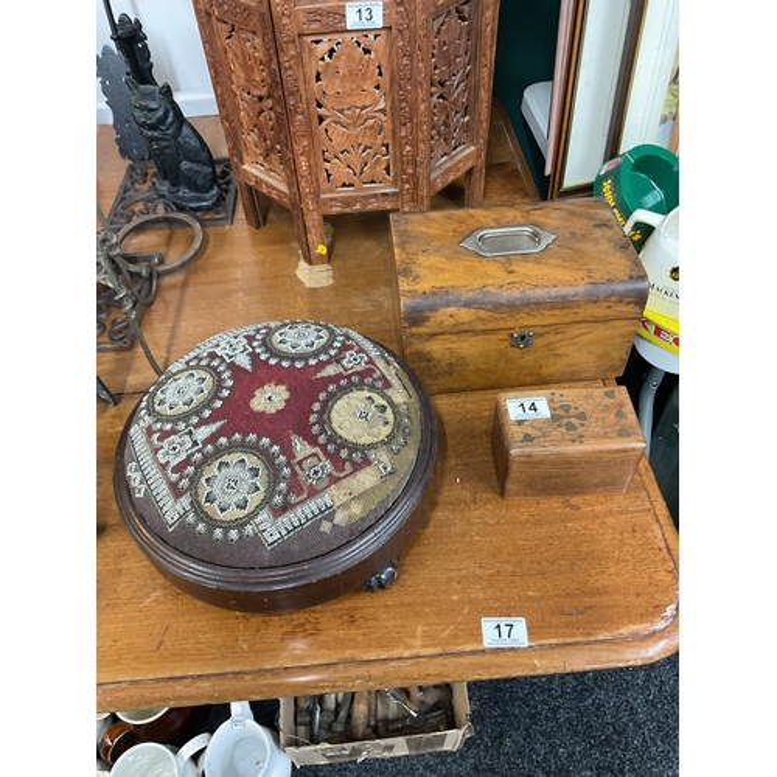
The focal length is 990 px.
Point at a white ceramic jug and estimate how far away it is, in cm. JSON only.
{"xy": [661, 260], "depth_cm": 114.2}
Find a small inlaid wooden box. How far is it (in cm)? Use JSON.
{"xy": [566, 442], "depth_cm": 97.8}
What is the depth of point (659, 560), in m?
0.992
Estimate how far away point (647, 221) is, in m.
1.178
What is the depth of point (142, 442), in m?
0.956
